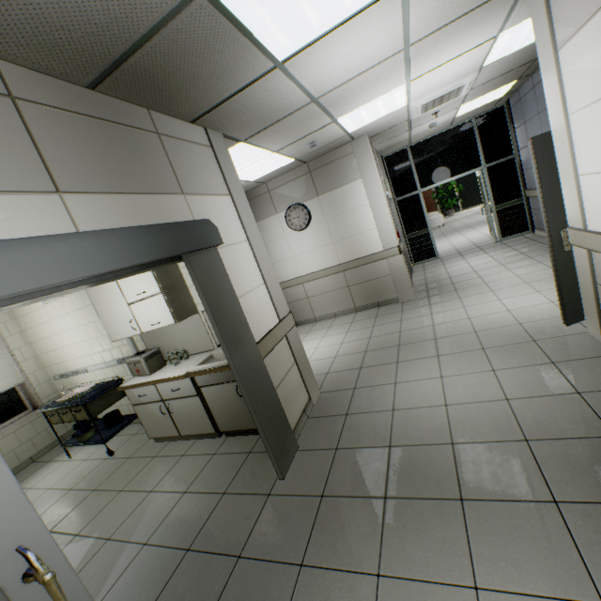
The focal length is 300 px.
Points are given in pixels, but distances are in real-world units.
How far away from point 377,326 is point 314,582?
13.2ft

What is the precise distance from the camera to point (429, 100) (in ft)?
15.4

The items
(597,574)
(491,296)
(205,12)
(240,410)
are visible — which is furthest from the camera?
(491,296)

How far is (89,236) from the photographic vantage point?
1638 millimetres

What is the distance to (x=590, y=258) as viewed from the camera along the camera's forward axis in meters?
2.74

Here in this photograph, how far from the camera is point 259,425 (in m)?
2.58

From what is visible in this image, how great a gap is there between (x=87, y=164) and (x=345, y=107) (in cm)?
323

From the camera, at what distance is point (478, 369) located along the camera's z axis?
320cm

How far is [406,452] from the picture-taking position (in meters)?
2.49

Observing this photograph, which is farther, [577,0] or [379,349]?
[379,349]

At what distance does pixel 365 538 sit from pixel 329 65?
376 centimetres

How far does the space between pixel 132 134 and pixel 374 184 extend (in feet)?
14.9

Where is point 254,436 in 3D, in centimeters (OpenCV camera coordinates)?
(-54, 158, 350)

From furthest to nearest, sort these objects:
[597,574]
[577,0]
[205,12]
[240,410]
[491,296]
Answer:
[491,296] → [240,410] → [577,0] → [205,12] → [597,574]

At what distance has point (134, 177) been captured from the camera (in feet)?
6.97

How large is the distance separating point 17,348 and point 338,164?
22.0 ft

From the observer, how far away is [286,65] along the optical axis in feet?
8.16

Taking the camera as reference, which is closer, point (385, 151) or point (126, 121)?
point (126, 121)

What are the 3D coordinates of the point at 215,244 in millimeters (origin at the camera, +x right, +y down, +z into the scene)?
(-722, -475, 2553)

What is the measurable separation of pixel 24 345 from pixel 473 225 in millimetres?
14388

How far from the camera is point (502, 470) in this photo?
205cm

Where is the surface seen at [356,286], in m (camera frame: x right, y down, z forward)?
(1.21, -0.30, 6.52)

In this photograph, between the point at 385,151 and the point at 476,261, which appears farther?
the point at 385,151
